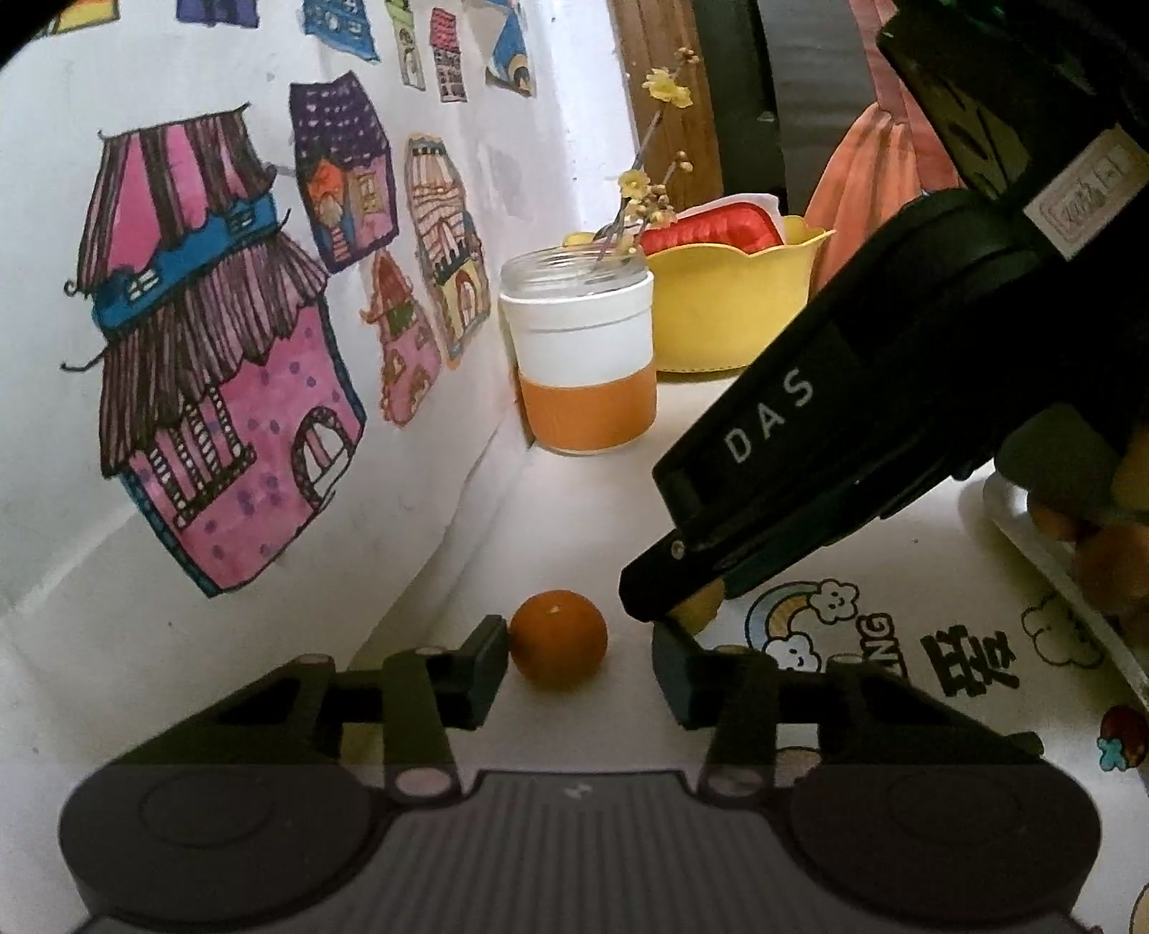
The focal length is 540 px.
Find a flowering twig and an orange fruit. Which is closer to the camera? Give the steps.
Flowering twig: at (635, 186), depth ~ 26.5 cm
Orange fruit: at (559, 639), depth ~ 16.1 cm
Comparison: 16.1 < 26.5
Closer to the camera: orange fruit
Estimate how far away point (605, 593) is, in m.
0.205
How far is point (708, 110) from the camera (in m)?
0.396
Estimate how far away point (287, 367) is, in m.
0.120
